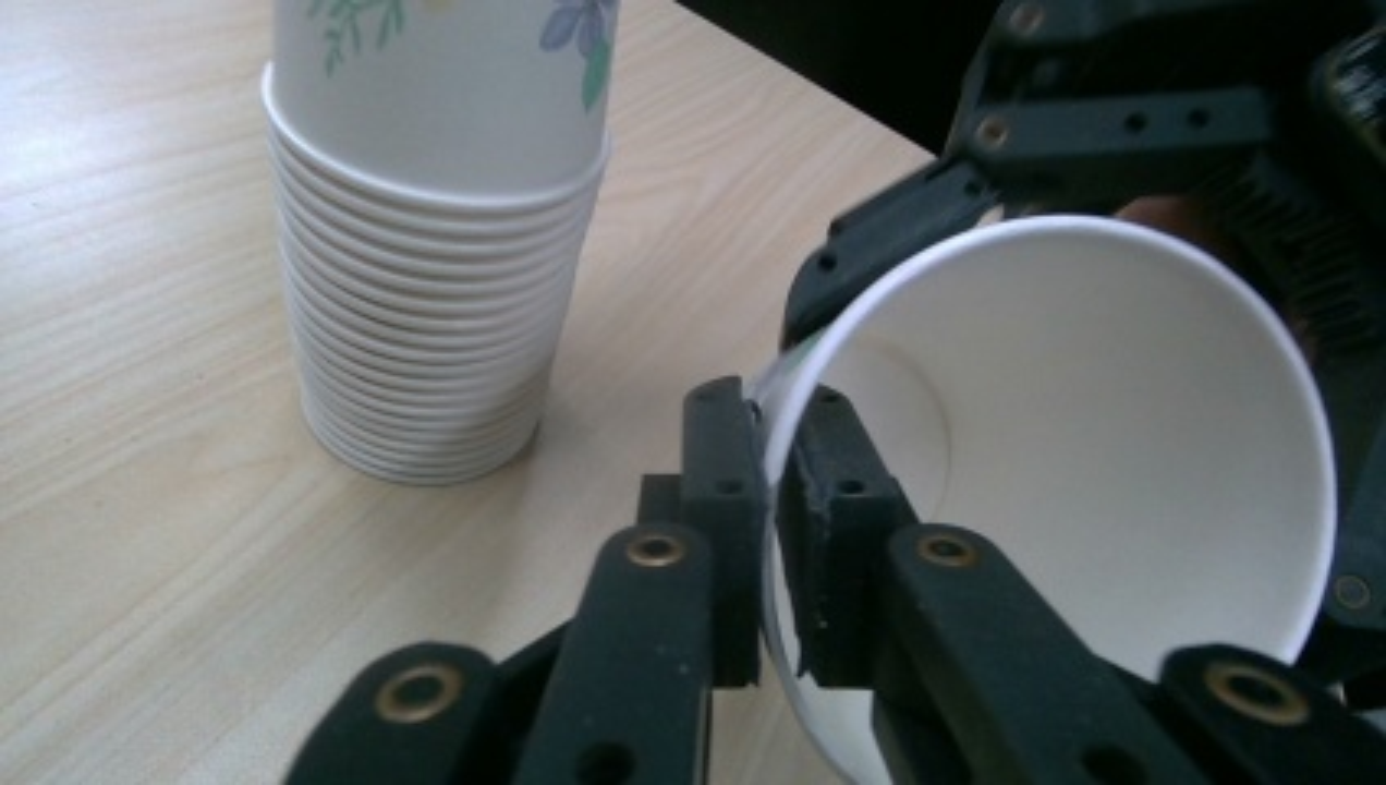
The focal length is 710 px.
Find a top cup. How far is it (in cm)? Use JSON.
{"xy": [439, 93], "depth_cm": 12.2}
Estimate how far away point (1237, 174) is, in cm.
12.0
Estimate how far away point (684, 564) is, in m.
0.07
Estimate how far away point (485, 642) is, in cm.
18.3
